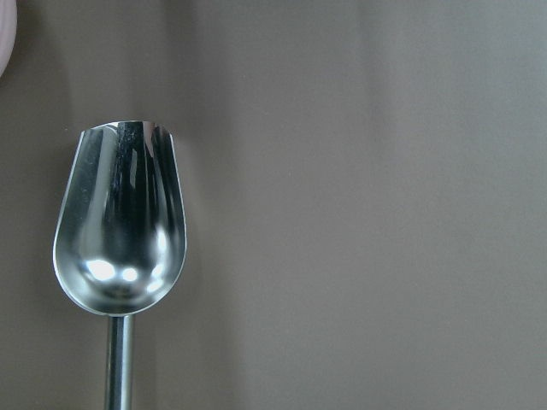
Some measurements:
Checking: how far is the point at (x=410, y=382) from my camera right now (centimetres)? Just the number.
34.5

Find the distance between the point at (x=54, y=277) and the camera. (Unit: centimetres) Just the number.
33.6

please estimate depth for the point at (x=245, y=35)
(Unit: centimetres) Just the number.
32.2

What depth does the camera see the point at (x=184, y=211) at (centimetres)? Just the number.
33.2

